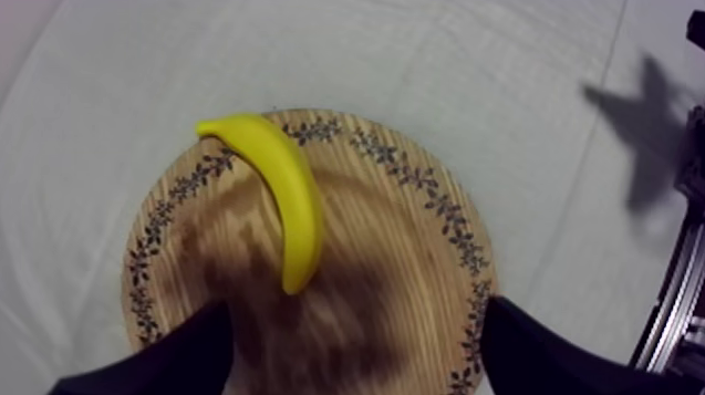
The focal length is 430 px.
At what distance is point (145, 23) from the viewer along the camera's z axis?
373 mm

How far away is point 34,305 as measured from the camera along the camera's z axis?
36.0 cm

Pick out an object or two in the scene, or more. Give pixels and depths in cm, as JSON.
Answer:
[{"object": "wooden board", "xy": [421, 277], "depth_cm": 33.8}]

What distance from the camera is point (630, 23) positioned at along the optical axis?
0.36m

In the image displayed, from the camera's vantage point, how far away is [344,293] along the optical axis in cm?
34.0

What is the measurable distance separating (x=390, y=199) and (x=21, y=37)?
1.549 ft

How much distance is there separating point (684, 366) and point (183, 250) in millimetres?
496

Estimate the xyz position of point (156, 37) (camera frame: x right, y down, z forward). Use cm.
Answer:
(-19.4, -15.9, 37.1)

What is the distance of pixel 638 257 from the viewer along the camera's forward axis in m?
0.34

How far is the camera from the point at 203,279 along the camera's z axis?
0.34 m

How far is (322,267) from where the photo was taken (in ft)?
1.12

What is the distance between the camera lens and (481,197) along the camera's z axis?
0.35 metres

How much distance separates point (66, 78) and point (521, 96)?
18.09 inches

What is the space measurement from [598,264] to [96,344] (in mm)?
488

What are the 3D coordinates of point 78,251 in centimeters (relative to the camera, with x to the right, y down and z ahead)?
(-27.3, 5.4, 36.0)
